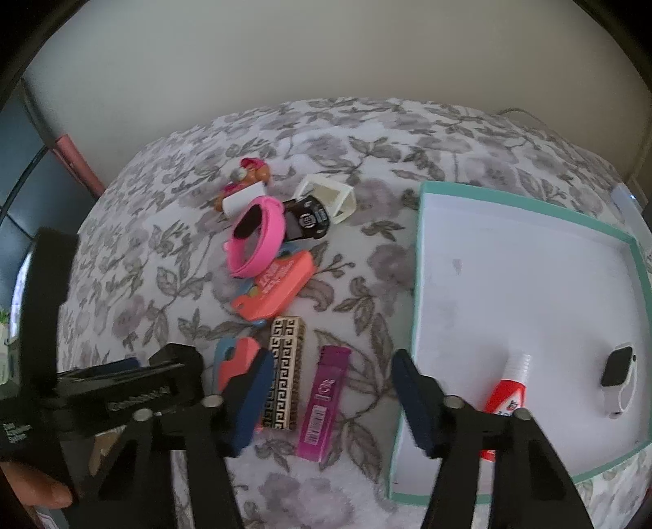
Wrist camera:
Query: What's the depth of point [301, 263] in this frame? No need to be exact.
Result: 19 cm
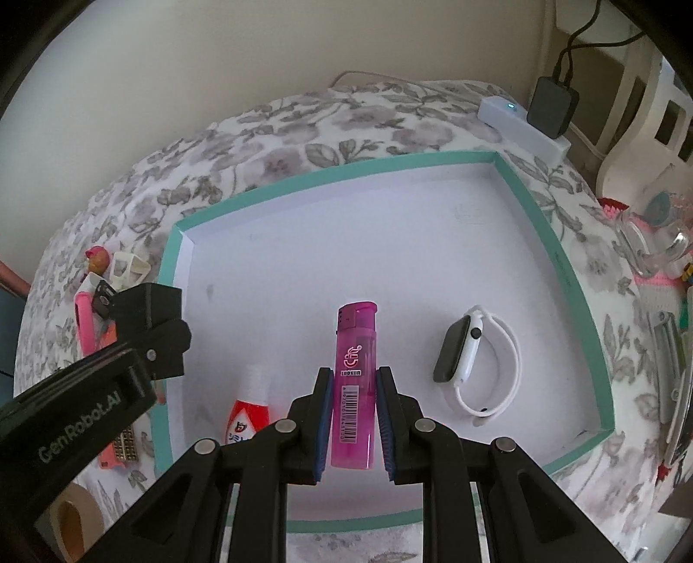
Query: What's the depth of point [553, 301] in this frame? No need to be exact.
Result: 15 cm
